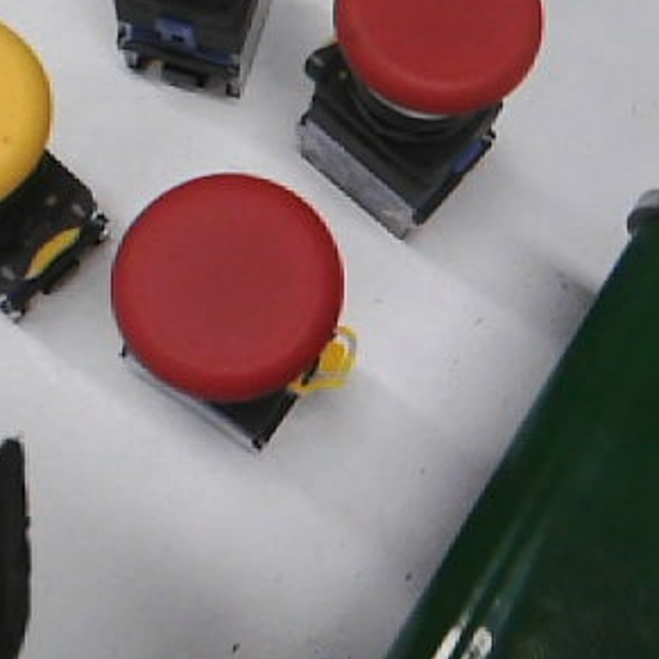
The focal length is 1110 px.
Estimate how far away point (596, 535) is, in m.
0.18
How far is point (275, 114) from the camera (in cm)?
27.1
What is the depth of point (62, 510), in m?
0.24
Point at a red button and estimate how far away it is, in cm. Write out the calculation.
Position in the image: (227, 281)
Edges: (148, 207), (310, 368)
Span in pixels = √((310 − 148)² + (368 − 207)²) = 228 px
Real span ≈ 3.8 cm
Distance from the camera = focal length × real span ÷ span in pixels = 1110 × 3.8 ÷ 228 = 18.5 cm
